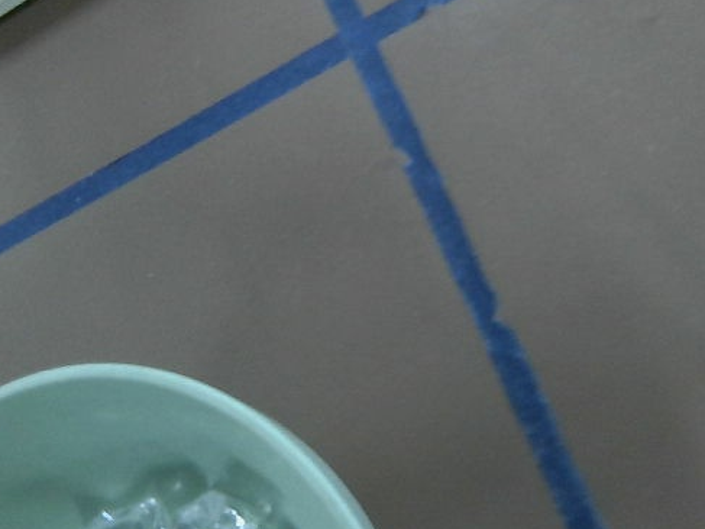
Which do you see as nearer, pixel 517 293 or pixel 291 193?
pixel 517 293

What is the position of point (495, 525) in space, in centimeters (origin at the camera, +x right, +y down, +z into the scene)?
(4.2, 7.7, 19.5)

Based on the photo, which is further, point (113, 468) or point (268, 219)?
point (268, 219)

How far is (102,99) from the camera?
0.246 meters

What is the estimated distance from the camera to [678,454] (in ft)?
0.612

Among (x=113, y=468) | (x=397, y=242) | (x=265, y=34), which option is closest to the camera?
(x=113, y=468)

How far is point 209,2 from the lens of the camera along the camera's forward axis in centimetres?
24.1

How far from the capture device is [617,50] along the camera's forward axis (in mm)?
206

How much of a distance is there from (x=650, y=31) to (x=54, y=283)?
0.215 metres

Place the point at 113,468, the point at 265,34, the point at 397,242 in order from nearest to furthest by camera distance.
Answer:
the point at 113,468
the point at 397,242
the point at 265,34

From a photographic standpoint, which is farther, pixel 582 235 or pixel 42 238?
pixel 42 238

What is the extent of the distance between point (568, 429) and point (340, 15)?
15.2 centimetres

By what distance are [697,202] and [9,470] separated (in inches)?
8.32

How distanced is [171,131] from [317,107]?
0.177 feet

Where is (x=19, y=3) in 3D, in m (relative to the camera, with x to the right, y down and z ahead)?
(-0.127, -0.100, 0.259)

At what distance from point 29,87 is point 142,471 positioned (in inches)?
6.05

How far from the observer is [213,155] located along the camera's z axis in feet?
0.764

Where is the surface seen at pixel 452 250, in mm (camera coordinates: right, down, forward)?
(31, -4, 209)

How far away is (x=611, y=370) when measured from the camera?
194 millimetres

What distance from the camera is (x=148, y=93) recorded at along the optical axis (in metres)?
0.242

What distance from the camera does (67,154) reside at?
0.247 metres

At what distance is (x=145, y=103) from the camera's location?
0.794 feet

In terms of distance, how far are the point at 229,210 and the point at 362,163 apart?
4.8 cm
